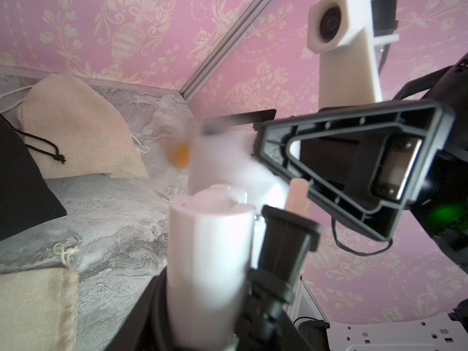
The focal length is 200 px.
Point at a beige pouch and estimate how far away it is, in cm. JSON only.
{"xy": [64, 113], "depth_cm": 32.6}
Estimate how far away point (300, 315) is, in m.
0.616
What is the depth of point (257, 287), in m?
0.064
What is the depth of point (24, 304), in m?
0.239
